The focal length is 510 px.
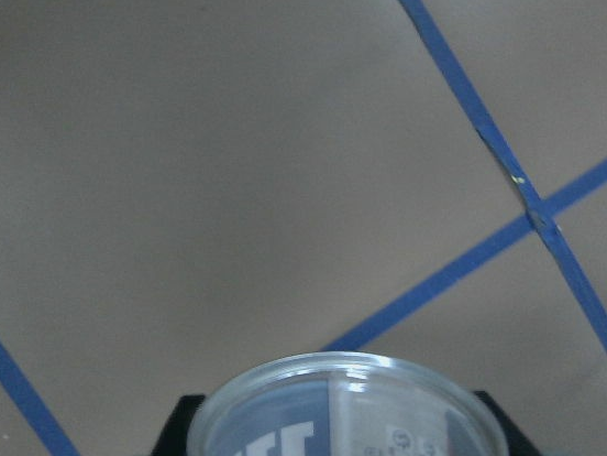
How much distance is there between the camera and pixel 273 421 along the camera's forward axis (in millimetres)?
162

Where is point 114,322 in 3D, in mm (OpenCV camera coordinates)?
(-82, 41, 220)

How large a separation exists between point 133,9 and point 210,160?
7.2cm

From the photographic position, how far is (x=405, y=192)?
0.239 metres

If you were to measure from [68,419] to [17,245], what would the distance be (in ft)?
0.256

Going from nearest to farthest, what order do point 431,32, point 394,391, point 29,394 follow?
point 394,391, point 29,394, point 431,32

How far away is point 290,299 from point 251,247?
0.097 ft

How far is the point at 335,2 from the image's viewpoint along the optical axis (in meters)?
0.232

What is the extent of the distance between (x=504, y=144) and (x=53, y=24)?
20.9cm

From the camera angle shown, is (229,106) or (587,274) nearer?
(229,106)

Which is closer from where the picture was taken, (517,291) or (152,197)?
(152,197)

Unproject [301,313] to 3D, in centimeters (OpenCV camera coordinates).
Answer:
(-0.1, 3.9, 23.3)

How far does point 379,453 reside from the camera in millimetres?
164

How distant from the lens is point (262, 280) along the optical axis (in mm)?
229

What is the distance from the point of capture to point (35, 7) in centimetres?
21.2

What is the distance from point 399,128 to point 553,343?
12.9 cm

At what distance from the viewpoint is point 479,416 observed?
0.136 metres

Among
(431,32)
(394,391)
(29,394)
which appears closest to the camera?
(394,391)

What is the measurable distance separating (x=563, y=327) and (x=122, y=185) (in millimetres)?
219

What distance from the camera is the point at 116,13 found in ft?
0.712

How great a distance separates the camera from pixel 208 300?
22.6 centimetres

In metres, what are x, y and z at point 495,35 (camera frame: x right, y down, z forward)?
(0.091, -0.091, 0.244)

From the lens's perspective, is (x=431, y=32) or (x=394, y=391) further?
(x=431, y=32)
